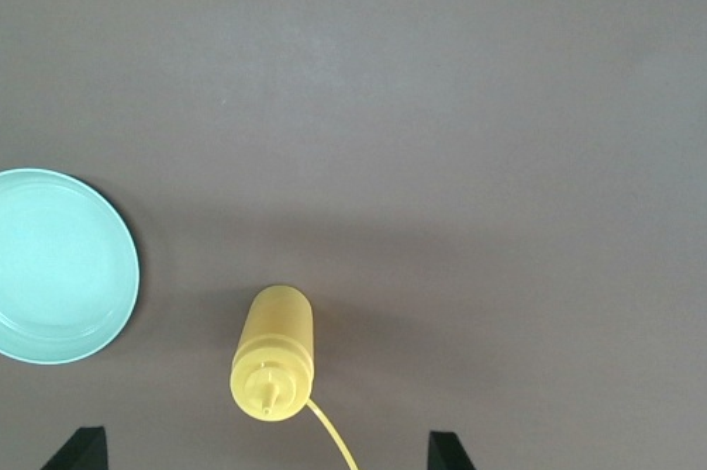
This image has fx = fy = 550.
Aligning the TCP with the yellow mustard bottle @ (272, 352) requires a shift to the left.
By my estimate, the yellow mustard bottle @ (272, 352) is 40.4 cm from the camera.
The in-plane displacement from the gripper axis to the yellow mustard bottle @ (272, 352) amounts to 1.4 cm left and 4.8 cm down.
